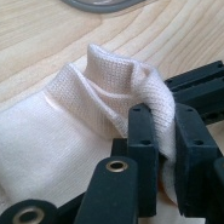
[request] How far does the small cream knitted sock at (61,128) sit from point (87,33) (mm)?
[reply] 99
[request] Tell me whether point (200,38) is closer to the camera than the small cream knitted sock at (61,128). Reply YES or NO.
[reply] NO
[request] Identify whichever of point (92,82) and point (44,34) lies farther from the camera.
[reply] point (44,34)
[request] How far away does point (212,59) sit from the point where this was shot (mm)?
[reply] 194
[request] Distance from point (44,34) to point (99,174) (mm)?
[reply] 132
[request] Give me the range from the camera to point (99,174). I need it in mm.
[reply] 65
